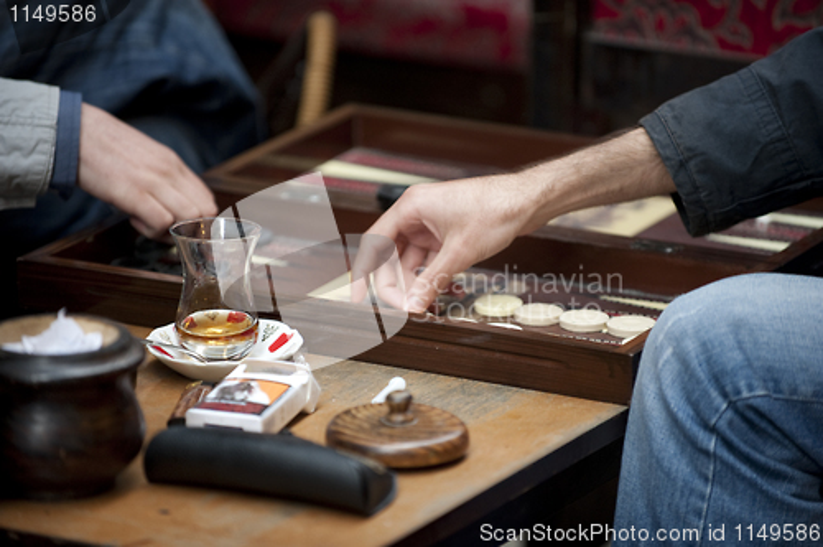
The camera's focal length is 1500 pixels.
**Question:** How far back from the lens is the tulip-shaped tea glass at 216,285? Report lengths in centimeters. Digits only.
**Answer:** 102.2

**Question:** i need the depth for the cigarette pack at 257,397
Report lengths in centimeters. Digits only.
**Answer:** 92.8

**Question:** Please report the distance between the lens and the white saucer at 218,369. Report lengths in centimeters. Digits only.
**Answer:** 100.8

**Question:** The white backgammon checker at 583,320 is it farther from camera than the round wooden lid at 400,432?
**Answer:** Yes

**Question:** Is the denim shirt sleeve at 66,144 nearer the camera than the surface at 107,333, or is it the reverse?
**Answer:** surface at 107,333

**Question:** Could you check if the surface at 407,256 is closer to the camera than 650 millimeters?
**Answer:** No

